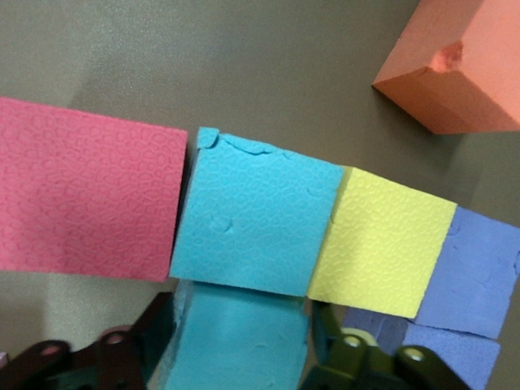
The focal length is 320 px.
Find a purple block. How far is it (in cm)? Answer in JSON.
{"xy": [478, 272], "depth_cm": 16.1}
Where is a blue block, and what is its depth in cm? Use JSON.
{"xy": [256, 219], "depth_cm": 12.5}
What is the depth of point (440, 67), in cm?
14.6
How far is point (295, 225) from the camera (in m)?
0.129
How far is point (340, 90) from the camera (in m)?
0.188
